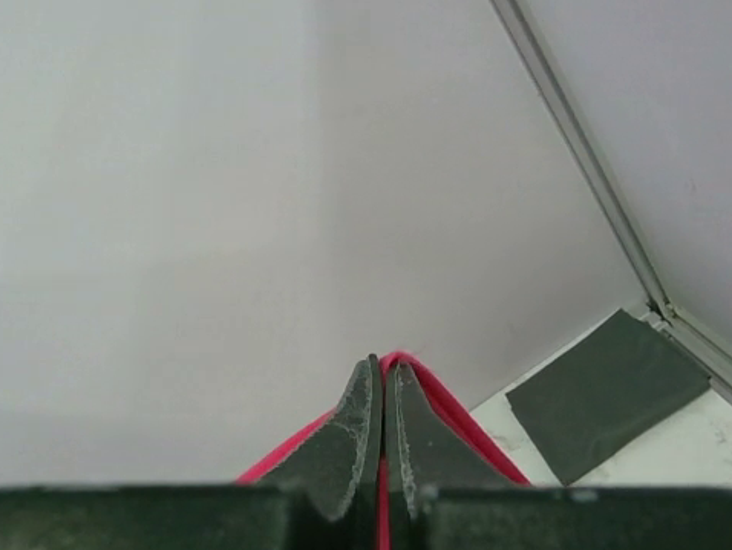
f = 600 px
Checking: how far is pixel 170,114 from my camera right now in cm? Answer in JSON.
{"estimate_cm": 72.2}

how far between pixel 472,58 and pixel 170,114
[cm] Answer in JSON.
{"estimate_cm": 37.2}

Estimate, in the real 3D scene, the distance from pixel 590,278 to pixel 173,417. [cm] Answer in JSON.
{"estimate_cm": 66.2}

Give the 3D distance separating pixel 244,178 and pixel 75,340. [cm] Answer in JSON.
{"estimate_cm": 32.4}

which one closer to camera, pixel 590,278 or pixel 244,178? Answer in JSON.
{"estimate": "pixel 244,178"}

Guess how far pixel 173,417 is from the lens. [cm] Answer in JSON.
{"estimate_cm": 89.4}

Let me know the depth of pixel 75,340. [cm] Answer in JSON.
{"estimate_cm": 82.1}

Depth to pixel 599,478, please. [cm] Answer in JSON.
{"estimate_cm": 73.8}

